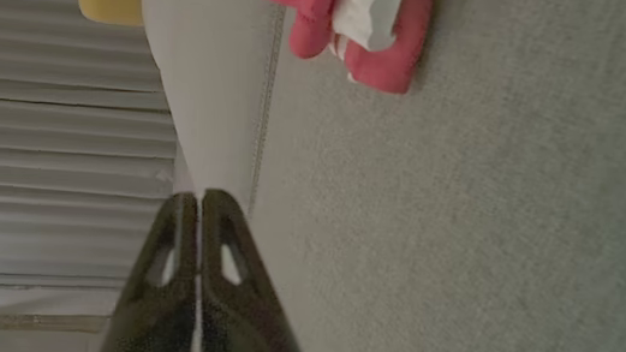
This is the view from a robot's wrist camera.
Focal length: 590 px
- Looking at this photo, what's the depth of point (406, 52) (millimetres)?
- about 210 mm
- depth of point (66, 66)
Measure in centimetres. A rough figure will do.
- about 357 cm
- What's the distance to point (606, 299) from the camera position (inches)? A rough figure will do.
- about 6 in
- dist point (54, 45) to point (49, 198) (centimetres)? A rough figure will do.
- about 107 cm
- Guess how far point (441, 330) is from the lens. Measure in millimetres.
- about 200 mm
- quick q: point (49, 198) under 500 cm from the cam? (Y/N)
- Y
